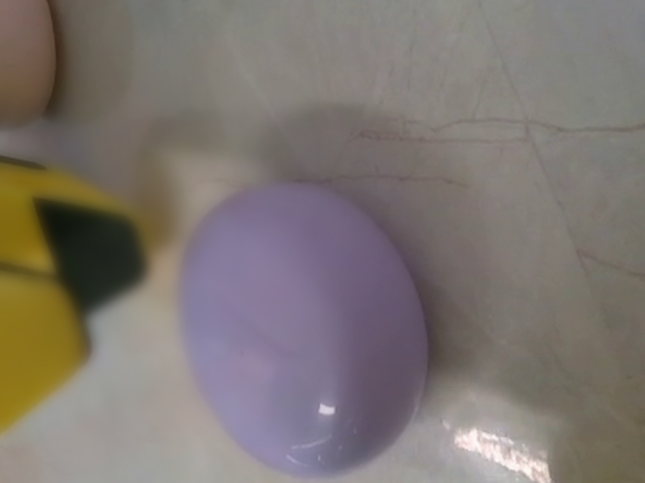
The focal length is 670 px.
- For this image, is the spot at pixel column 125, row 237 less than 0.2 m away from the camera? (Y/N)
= Y.
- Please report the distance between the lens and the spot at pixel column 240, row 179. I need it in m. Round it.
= 0.13
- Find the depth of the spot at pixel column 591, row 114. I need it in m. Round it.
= 0.08
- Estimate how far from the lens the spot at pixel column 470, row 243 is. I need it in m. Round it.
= 0.10
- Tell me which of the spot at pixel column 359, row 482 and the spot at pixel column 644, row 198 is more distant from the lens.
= spot at pixel column 359, row 482
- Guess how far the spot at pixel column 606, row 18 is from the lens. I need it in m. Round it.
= 0.08
